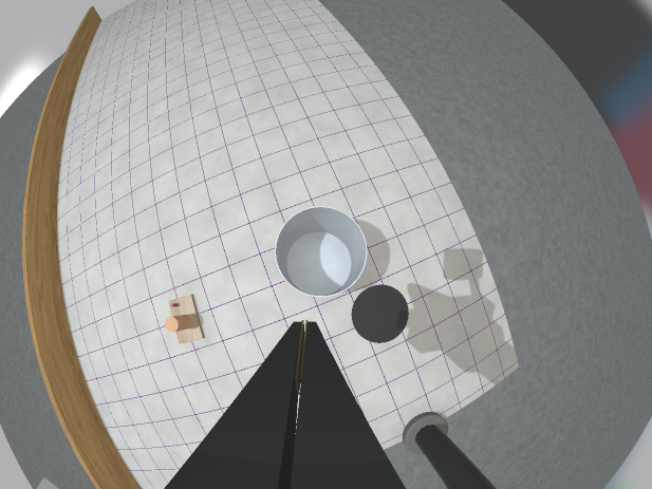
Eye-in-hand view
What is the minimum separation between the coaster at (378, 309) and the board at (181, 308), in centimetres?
26.1 centimetres
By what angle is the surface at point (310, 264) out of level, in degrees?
0 degrees
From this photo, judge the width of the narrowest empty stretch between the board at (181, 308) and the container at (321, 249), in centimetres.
17.8 centimetres
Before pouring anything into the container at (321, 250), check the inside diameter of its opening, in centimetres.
11.0 centimetres
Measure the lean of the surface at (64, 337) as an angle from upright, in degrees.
0 degrees
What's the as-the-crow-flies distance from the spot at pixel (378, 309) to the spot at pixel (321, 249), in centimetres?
14.2 centimetres
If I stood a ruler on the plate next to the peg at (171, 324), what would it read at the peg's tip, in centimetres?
5.3 centimetres
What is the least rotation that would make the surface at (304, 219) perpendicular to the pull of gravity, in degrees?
90 degrees
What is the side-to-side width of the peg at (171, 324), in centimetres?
2.6 centimetres
